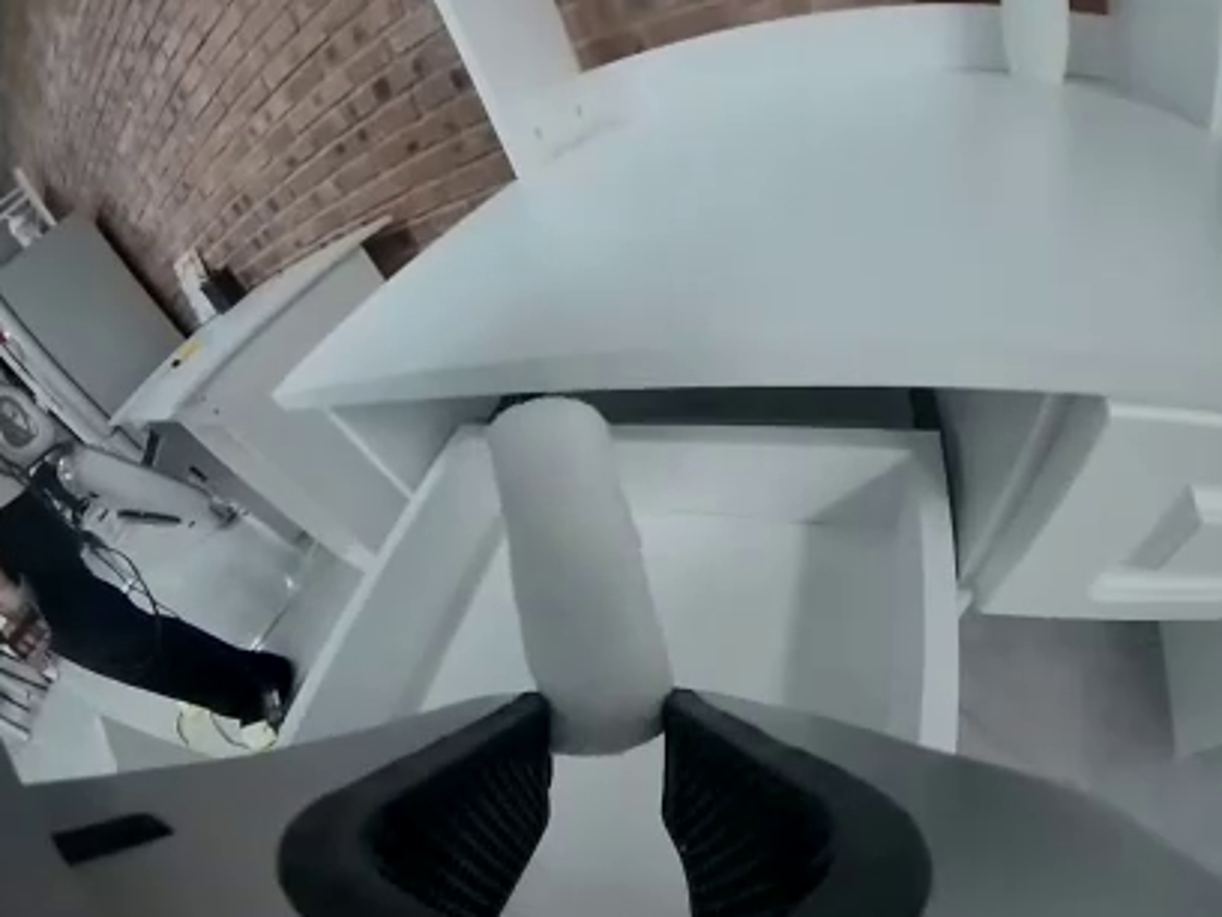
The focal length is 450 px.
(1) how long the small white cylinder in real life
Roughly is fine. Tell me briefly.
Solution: About 9cm.
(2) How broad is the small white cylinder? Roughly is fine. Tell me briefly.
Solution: roughly 3cm
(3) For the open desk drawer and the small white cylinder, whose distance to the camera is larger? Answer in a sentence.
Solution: The open desk drawer is further away.
